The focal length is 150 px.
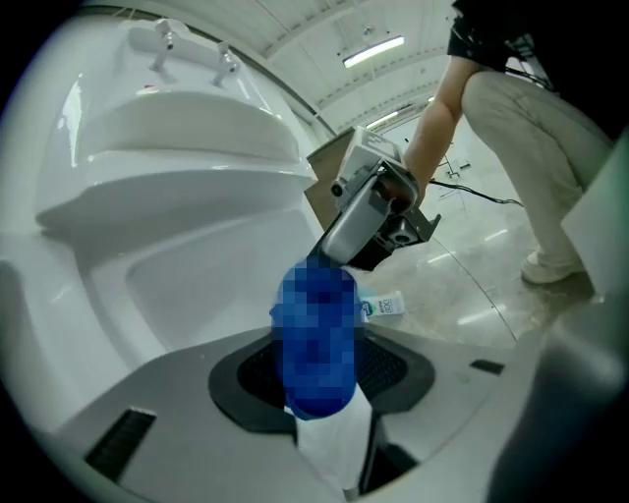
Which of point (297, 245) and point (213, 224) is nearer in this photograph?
point (213, 224)

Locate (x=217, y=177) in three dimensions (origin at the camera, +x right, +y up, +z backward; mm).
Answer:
(-72, 54, -91)

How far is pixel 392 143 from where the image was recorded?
157 millimetres

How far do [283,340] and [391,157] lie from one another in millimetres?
197

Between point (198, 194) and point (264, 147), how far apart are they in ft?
0.257

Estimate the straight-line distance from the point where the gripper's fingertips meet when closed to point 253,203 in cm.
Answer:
13.7

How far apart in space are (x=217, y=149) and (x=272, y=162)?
61 millimetres

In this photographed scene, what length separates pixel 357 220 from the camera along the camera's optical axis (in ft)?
0.385

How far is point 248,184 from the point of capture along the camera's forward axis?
0.122 m

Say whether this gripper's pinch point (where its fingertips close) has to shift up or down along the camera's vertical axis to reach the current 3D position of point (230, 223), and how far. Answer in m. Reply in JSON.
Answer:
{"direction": "up", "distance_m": 0.080}

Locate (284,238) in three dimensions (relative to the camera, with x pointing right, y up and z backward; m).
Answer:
(-0.040, 0.016, -0.187)

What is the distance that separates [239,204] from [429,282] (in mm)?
544

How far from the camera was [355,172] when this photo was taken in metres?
0.167

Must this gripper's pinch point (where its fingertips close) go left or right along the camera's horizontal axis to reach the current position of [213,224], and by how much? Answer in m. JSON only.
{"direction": "left", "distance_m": 0.098}

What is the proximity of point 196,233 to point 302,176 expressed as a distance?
14.1 centimetres

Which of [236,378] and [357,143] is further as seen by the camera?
[357,143]

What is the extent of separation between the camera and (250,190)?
13.0 centimetres

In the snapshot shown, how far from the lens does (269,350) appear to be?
74mm

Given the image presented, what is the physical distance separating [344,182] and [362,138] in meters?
0.060

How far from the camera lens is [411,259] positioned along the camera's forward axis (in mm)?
593

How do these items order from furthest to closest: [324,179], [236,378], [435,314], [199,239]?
[324,179] > [435,314] > [199,239] > [236,378]

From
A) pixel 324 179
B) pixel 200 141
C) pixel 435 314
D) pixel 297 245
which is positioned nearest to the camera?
pixel 200 141

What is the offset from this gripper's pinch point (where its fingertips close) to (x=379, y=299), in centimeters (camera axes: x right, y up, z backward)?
(17.2, -8.5, -27.9)

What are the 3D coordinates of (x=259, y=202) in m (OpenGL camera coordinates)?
(-0.065, 0.055, -0.161)

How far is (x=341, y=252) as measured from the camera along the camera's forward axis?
0.367ft

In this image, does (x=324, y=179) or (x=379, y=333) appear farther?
(x=324, y=179)

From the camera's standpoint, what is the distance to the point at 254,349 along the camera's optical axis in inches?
2.62
